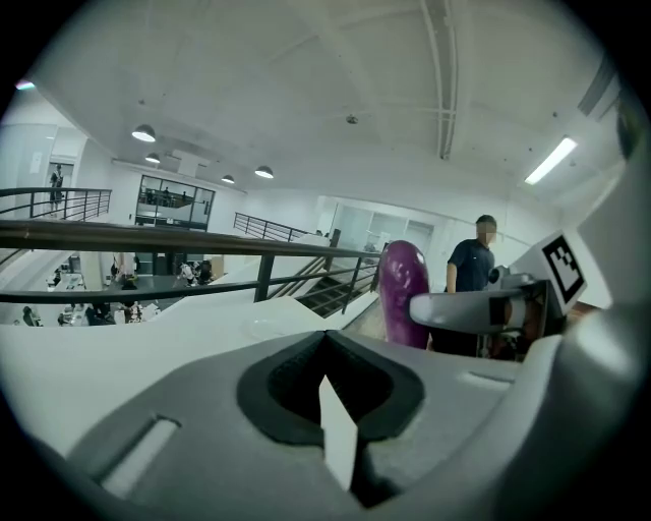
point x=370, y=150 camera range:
136 inches
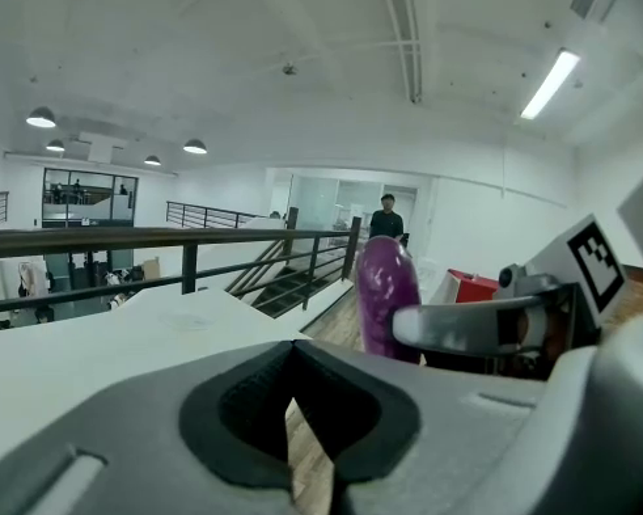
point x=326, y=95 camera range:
130 inches
